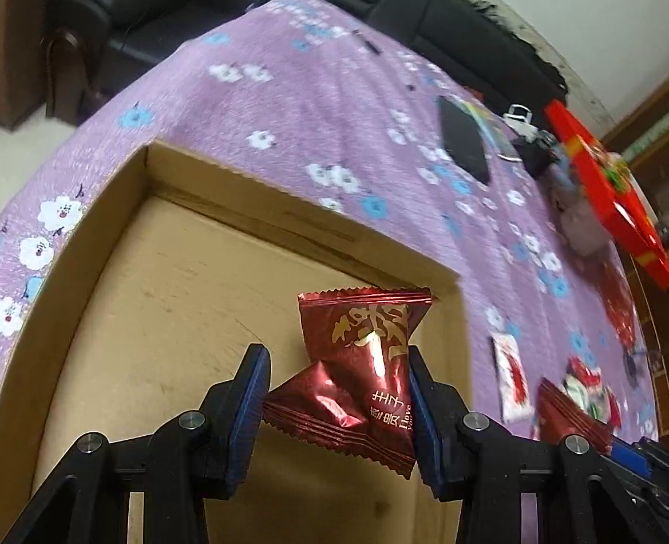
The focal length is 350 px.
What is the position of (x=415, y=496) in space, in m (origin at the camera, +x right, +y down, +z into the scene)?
(0.048, 0.131, 0.172)

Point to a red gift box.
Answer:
(611, 194)

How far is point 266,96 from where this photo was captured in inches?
10.48

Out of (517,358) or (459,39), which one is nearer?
(517,358)

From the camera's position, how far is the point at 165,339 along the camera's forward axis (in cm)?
14.9

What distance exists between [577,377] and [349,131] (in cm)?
35.1

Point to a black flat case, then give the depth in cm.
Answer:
(462, 138), 42.7 cm

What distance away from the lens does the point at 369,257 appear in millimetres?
210

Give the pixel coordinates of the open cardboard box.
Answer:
[118,217]

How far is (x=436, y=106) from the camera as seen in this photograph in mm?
452

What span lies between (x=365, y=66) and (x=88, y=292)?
1.382 ft

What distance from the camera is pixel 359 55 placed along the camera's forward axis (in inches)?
16.49

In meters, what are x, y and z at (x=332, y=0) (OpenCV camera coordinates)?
(-0.006, -1.029, 1.050)

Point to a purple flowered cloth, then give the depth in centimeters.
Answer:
[278, 85], 28.3 centimeters

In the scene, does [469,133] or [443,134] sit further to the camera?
[469,133]

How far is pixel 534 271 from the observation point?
0.362 m

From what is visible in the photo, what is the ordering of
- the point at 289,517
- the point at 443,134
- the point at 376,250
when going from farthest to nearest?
the point at 443,134
the point at 376,250
the point at 289,517

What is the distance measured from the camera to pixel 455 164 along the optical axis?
388 millimetres

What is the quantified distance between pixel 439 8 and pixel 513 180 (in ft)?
3.579

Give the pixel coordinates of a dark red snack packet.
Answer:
[365, 372]

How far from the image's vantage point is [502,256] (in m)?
0.334

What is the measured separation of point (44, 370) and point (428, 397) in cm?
14.2
